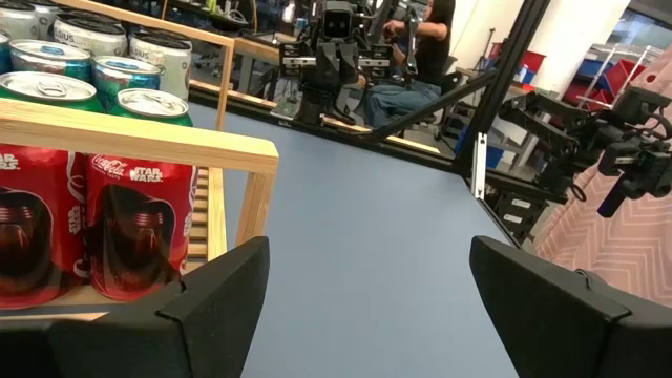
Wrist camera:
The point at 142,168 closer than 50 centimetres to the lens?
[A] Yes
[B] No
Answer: A
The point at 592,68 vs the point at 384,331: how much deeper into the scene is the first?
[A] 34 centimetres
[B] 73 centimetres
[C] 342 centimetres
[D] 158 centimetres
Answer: C
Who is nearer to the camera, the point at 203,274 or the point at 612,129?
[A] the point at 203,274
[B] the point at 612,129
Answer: A
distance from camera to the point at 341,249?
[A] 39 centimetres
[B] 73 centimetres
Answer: A
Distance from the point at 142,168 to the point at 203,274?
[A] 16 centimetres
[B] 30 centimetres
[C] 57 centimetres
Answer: A
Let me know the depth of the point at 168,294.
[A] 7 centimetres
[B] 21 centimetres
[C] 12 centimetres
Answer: A
